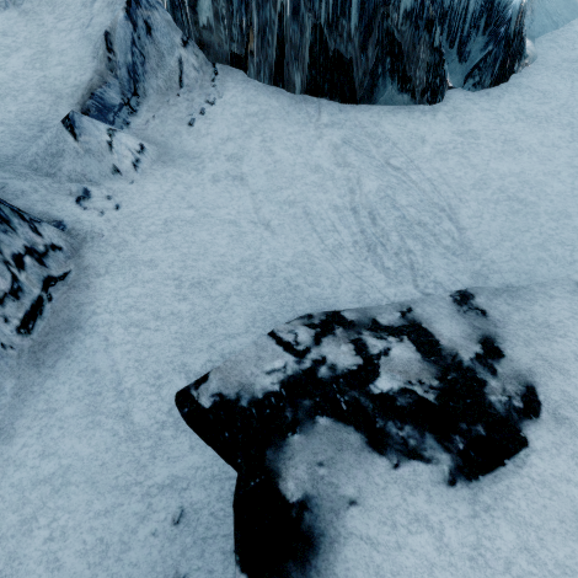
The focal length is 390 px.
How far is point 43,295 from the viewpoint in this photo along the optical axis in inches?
135

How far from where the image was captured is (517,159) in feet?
16.0

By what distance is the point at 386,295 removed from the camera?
380 centimetres

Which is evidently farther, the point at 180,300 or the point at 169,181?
the point at 169,181

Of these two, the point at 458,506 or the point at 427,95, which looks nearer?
the point at 458,506

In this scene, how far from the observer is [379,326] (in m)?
3.48

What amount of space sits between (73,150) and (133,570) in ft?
12.3

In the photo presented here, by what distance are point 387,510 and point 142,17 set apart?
5471 millimetres

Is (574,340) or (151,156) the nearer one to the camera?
(574,340)

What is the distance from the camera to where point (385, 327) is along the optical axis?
137 inches

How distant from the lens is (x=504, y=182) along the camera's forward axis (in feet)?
15.3

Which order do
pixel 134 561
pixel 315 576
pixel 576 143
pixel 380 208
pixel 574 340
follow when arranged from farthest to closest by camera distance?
pixel 576 143, pixel 380 208, pixel 574 340, pixel 134 561, pixel 315 576

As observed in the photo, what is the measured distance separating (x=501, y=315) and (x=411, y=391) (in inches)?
53.8

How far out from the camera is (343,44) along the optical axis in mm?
4666

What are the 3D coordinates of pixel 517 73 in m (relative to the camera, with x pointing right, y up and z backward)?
(3.30, 3.08, -5.85)

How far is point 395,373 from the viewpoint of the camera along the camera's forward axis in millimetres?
3092

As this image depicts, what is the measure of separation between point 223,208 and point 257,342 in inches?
63.5

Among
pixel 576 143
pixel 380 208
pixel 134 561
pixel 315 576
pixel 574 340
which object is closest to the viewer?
pixel 315 576

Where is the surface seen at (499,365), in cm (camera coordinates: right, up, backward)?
(179, -66, -323)

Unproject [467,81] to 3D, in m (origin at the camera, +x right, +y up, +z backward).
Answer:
(2.39, 2.72, -5.40)

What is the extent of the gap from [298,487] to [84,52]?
209 inches

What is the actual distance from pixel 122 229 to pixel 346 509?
314 centimetres

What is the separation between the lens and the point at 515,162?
4830 mm
